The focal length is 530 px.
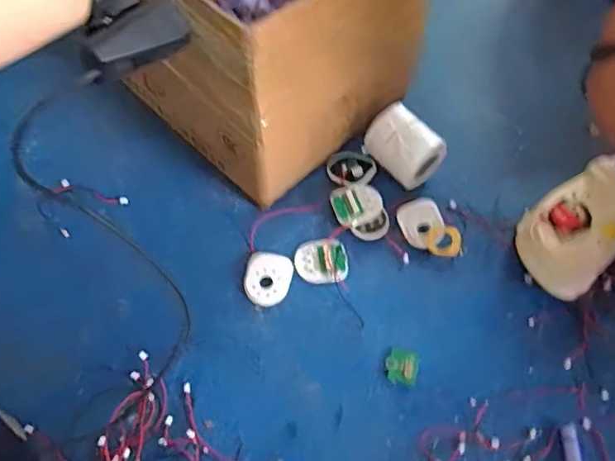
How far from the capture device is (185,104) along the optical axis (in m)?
0.63

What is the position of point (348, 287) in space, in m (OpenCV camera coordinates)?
(0.046, 0.063, 0.589)

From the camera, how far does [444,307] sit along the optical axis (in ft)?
1.91

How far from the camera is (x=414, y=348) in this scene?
56.3cm

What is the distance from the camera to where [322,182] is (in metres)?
0.65

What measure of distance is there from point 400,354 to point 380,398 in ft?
0.17

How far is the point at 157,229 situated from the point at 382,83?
1.057 ft

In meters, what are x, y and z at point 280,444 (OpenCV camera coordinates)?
(-0.026, 0.208, 0.515)

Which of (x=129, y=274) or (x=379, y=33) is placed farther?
(x=129, y=274)

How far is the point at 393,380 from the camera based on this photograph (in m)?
0.55

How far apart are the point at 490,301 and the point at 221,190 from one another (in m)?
0.34

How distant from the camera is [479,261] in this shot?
0.61 metres

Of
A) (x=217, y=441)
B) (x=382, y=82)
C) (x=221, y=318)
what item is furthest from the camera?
(x=382, y=82)

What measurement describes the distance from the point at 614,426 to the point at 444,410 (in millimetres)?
171

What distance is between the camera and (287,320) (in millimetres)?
577

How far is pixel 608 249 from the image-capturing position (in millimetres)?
559

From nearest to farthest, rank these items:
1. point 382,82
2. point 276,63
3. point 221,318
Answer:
point 276,63
point 221,318
point 382,82

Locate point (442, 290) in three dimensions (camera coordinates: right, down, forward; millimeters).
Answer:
(154, 68, 592)

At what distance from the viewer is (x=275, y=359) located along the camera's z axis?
1.837 ft

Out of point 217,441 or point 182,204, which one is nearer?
point 217,441

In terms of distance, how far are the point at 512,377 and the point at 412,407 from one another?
0.369 ft

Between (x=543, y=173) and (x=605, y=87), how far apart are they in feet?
0.78
